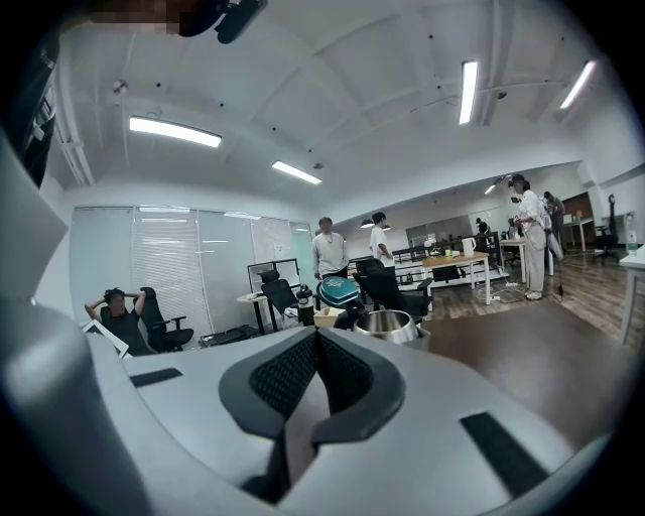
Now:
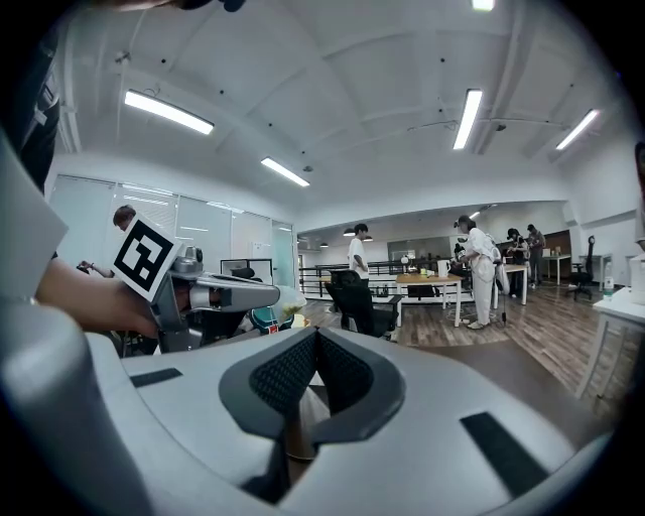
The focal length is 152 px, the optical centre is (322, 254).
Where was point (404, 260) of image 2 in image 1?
[427, 243]
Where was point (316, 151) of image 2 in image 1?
[323, 148]
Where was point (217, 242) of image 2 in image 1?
[239, 250]
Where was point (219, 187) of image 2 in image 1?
[234, 197]
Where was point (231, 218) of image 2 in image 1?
[250, 225]
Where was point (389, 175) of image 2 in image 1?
[399, 160]
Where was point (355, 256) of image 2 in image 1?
[379, 245]
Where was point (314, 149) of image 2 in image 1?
[321, 146]
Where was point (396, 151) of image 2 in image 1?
[402, 135]
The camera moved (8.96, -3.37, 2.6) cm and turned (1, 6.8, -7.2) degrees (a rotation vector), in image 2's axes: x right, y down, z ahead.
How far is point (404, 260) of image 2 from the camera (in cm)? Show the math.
In image 1: (427, 243)
Lens distortion: too large to triangulate
Estimated depth ≈ 268.6 cm
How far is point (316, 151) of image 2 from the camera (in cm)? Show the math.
In image 1: (323, 148)
Lens distortion: too large to triangulate
Estimated depth ≈ 317.4 cm
